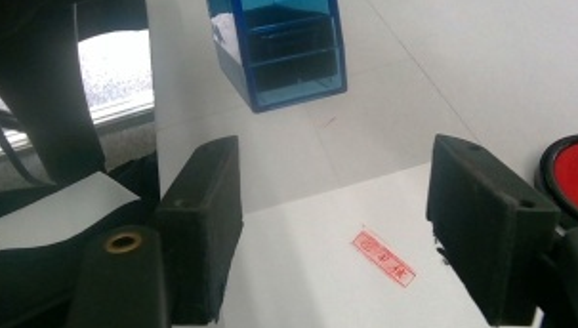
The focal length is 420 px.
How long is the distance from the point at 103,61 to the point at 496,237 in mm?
1605

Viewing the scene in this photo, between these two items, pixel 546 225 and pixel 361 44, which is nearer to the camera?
pixel 546 225

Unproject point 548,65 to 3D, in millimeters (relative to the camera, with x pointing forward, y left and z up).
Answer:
(287, -185, 70)

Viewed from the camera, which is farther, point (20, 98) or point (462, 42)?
point (20, 98)

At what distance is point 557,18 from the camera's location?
0.318m

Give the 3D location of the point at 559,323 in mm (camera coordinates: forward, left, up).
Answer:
(67, -44, -26)

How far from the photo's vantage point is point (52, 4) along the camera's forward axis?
0.331 m

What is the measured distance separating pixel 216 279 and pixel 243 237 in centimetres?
15.6

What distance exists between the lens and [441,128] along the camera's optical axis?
10.40 inches

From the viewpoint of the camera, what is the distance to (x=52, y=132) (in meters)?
0.425

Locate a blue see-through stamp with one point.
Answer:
(275, 6)

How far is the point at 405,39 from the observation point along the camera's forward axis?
32.5 cm

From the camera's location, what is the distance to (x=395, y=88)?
29.2 centimetres

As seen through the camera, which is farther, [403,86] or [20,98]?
[20,98]

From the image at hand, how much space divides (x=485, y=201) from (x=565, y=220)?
0.166 metres

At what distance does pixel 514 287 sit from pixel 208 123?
9.75 inches

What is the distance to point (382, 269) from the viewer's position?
0.699ft

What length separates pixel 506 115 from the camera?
0.263 meters
